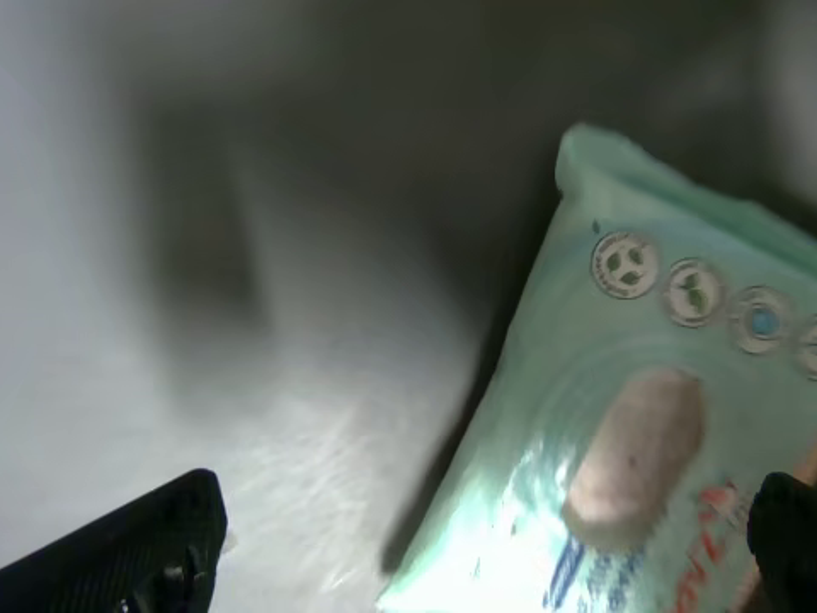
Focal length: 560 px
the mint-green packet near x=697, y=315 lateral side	right
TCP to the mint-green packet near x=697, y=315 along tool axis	0.04 m
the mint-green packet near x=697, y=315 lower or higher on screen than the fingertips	higher
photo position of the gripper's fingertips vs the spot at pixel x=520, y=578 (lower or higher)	higher
